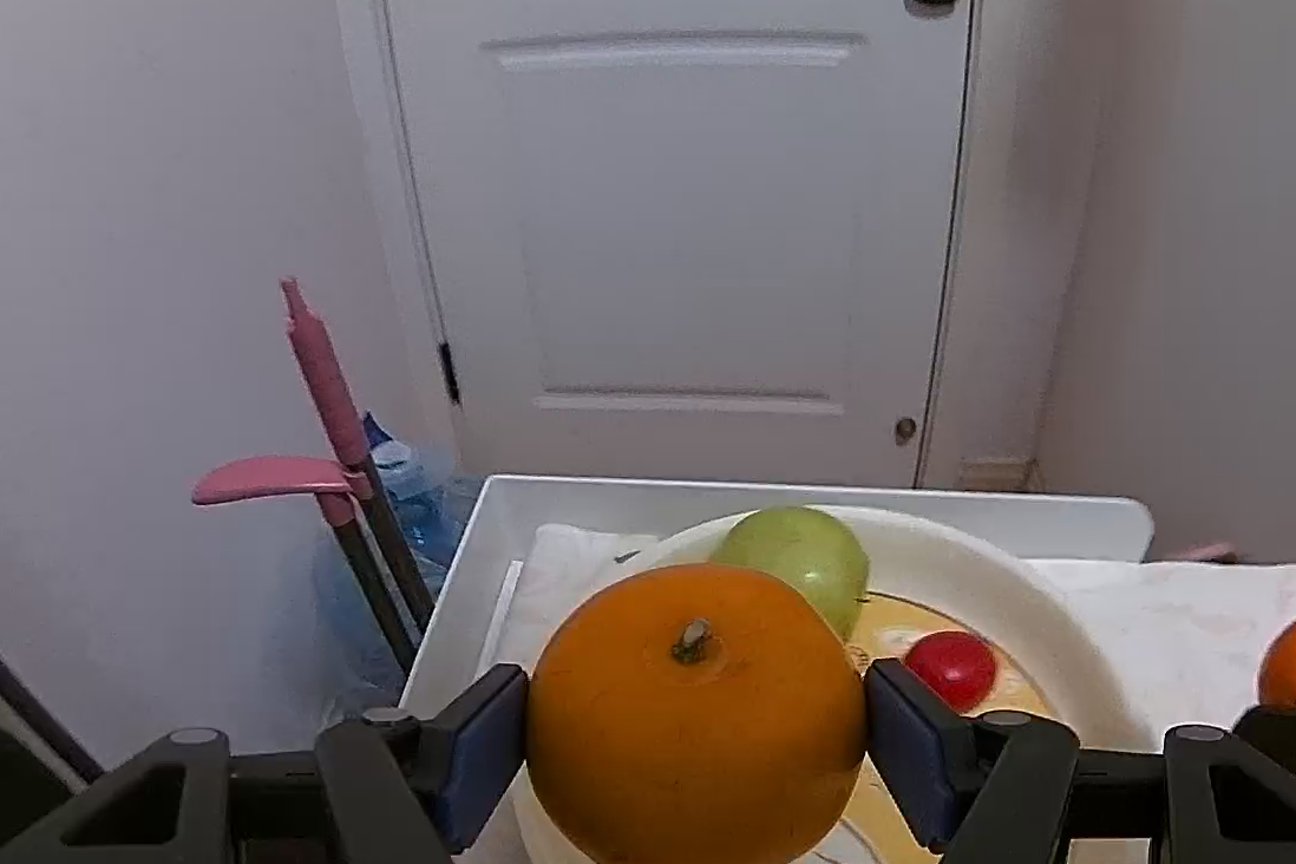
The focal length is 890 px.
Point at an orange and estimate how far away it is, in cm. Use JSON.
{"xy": [694, 709], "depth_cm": 12.7}
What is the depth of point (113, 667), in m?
0.686
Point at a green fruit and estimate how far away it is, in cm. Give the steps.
Location: (799, 545)
Opposite edges: (741, 520), (864, 593)
Span in pixels = √((864 − 741)² + (593 − 520)²) = 143 px
Actual span ≈ 4.9 cm
Distance from the camera = focal length × actual span / span in pixels = 890 × 4.9 / 143 = 30.5 cm
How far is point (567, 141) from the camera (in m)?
1.137
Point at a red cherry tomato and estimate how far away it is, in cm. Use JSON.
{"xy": [956, 662], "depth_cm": 28.7}
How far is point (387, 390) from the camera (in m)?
1.306
